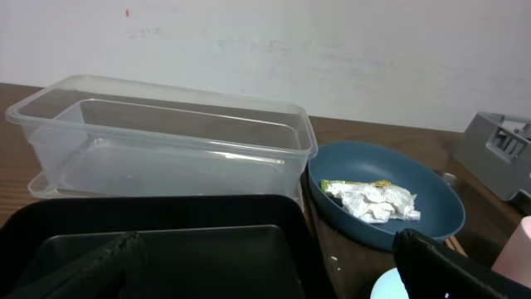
Q1. side-to-side offset of the bowl at (x=354, y=161) from fingertips
A1. Right: 142mm.

Q2. If the gripper moves 700mm in the direction it points, is it still short of the bowl at (x=354, y=161), or not? Return a boolean.
A2. False

